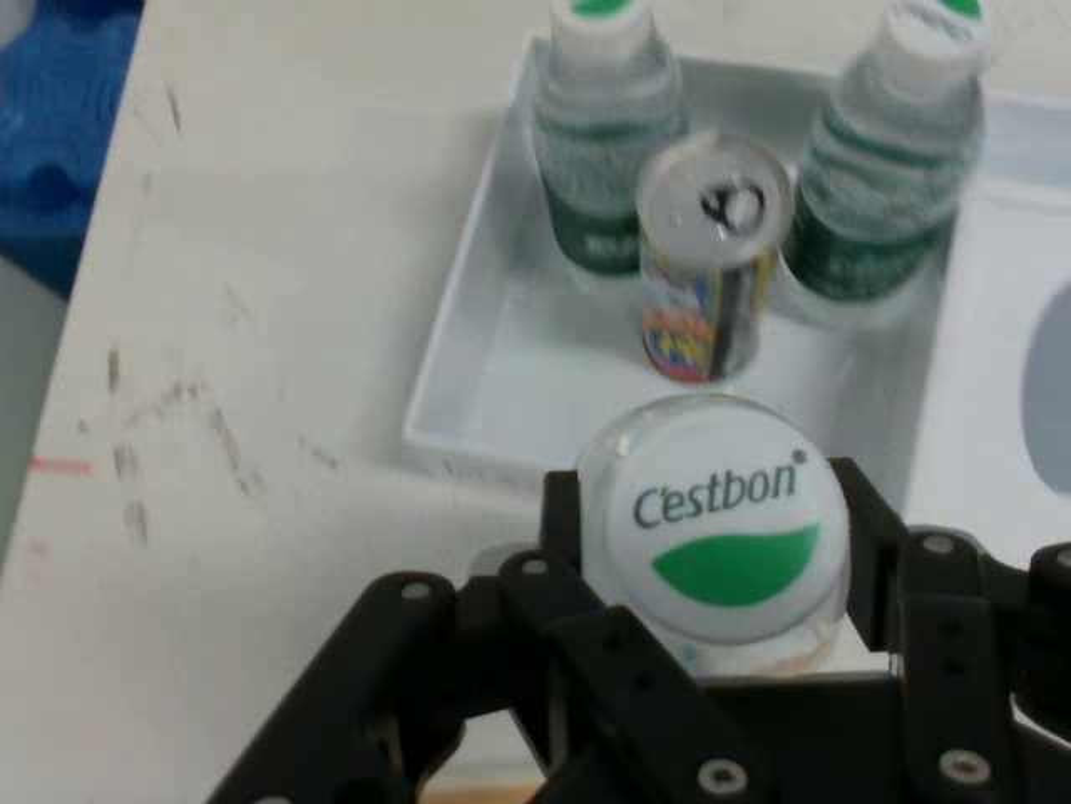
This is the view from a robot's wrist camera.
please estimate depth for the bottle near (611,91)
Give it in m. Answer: 0.333 meters
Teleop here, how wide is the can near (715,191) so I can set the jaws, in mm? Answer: 46 millimeters
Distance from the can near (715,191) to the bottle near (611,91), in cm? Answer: 4.8 centimeters
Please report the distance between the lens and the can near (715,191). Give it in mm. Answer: 342 millimeters
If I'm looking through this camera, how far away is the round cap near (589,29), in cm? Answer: 30.9 centimeters
